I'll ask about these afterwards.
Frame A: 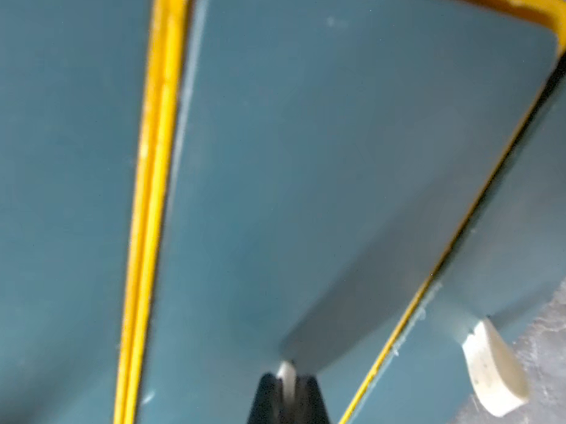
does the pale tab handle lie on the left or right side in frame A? right
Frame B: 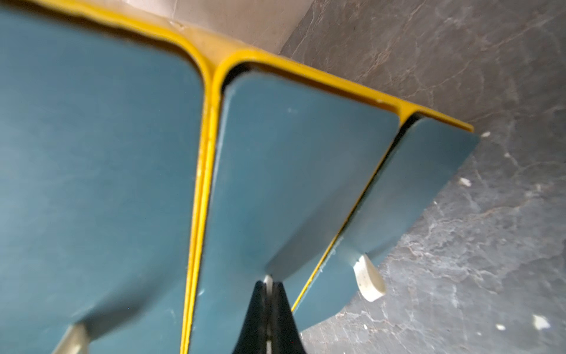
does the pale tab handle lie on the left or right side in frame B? right
